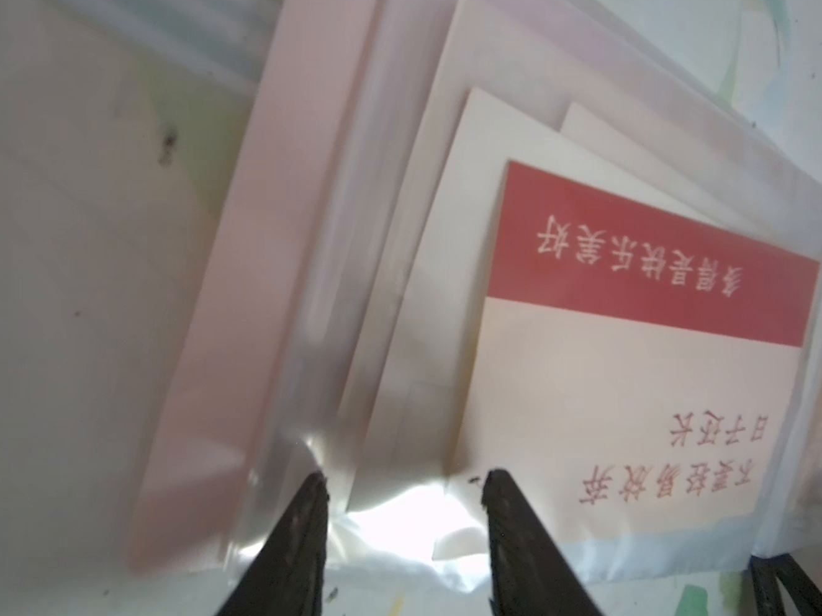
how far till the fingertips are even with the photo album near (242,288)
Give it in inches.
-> 0.4 in
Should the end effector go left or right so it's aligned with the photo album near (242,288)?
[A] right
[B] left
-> [B]
